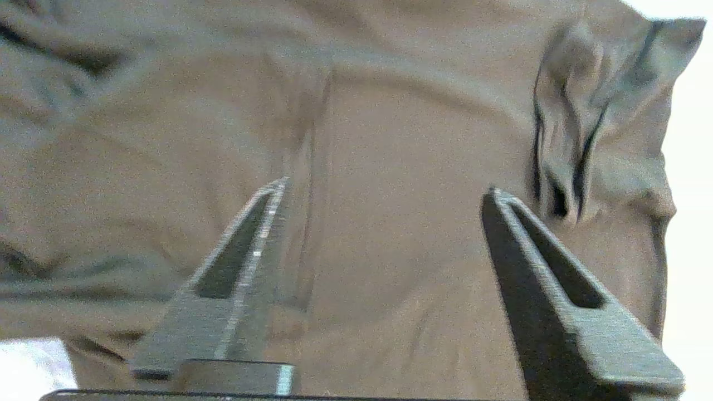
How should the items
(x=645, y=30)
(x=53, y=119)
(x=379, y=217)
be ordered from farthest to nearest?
(x=645, y=30) > (x=379, y=217) > (x=53, y=119)

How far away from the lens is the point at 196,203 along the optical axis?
203 millimetres

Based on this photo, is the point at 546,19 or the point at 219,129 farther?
the point at 546,19

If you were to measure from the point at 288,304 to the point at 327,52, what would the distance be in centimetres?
16.3

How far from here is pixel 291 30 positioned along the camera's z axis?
0.222m

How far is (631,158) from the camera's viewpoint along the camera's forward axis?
33.8cm

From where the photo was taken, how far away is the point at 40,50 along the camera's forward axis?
0.170 meters

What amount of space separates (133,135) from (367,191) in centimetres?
13.9

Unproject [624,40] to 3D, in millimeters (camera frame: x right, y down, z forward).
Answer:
(256, -158, 346)

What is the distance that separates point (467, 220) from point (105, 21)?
256 mm

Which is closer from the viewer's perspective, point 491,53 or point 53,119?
point 53,119

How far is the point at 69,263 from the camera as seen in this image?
0.179m

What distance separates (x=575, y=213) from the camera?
11.91 inches

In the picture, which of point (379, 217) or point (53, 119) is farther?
point (379, 217)

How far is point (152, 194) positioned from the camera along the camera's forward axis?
19.3 centimetres

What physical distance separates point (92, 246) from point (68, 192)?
29 millimetres

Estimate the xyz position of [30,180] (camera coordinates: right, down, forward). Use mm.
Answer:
(-153, -12, 169)

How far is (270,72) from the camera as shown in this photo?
0.214 metres

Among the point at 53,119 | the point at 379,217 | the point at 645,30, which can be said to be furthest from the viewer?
the point at 645,30

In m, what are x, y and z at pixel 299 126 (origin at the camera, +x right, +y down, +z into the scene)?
(-0.036, -0.049, 0.224)

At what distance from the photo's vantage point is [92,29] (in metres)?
0.177

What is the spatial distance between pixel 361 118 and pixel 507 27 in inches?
6.37

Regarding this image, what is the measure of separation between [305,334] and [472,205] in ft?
0.520
